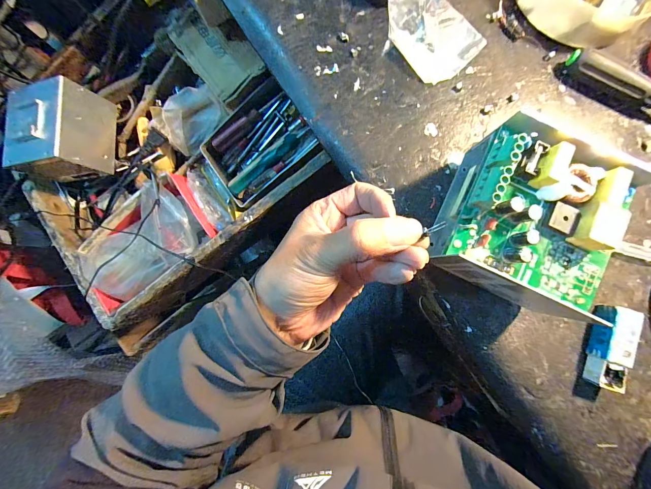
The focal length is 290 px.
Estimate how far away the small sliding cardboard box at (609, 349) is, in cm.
25.1
